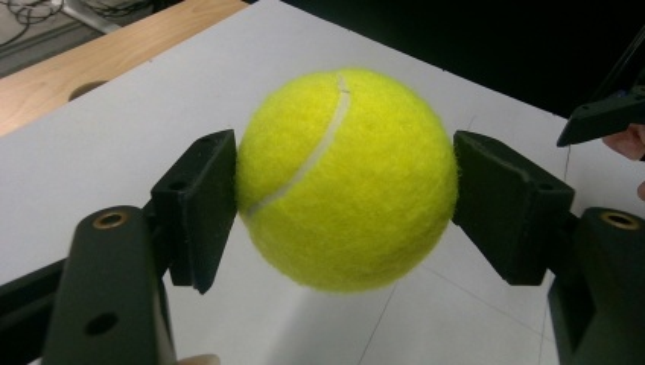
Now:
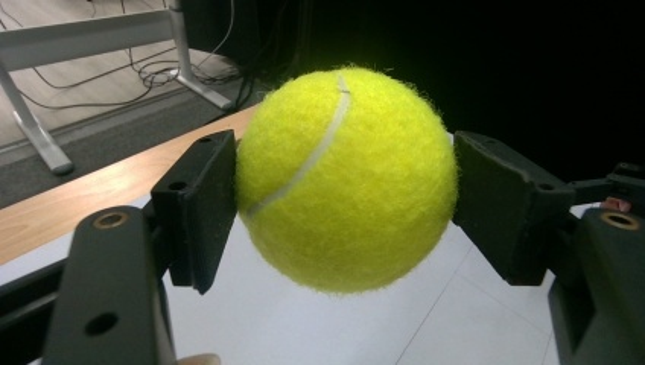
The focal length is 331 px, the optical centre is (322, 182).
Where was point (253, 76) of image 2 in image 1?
[164, 3]
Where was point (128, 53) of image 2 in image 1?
out of view
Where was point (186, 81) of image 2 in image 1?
[76, 13]
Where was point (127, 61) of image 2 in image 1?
out of view
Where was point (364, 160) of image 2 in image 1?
moved
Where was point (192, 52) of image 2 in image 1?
out of view
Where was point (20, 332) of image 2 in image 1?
on the gripper
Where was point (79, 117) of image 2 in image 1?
out of view
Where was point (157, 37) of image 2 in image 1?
out of view
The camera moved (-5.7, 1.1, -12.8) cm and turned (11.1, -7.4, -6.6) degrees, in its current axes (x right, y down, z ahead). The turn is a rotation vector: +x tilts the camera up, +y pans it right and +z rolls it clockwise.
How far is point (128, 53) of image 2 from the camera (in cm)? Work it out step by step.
Same point in image 1: out of view, so can't triangulate
Depth ≈ 216.8 cm
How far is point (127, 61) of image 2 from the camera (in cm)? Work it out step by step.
Same point in image 1: out of view, so can't triangulate
Depth ≈ 208.6 cm
